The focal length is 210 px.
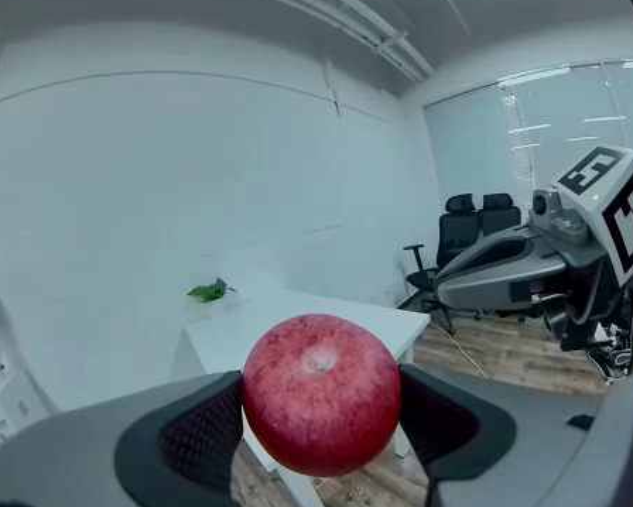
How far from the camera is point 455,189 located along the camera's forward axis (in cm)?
234.9

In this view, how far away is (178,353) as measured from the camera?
34.82 inches

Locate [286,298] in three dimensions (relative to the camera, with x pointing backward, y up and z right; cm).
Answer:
(-108.2, -23.5, -15.8)

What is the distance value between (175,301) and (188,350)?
10.35 inches

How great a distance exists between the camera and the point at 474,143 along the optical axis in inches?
81.20

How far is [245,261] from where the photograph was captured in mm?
1156

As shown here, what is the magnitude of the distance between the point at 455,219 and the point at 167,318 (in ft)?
8.332

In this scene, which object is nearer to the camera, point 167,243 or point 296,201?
point 167,243

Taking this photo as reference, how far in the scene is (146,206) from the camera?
835 millimetres

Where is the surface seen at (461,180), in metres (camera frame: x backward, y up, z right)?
(-2.274, 0.925, 1.764)

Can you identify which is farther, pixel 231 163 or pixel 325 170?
pixel 325 170

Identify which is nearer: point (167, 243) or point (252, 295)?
point (167, 243)

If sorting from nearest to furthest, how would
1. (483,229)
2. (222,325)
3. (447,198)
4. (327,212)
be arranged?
(222,325), (327,212), (483,229), (447,198)

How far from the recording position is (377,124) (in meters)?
2.112

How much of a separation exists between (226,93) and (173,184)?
670 mm

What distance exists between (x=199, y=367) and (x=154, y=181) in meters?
0.966

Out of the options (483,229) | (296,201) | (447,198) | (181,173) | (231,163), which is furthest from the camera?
(447,198)

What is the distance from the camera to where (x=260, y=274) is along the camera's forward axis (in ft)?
3.979

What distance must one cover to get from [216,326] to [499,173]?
3.020 metres

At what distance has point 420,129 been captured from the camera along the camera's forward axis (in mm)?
2469

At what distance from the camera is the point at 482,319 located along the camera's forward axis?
167.0 centimetres

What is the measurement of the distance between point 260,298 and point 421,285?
1427mm

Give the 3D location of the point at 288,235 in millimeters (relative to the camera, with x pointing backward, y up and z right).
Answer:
(-1350, 118, -175)
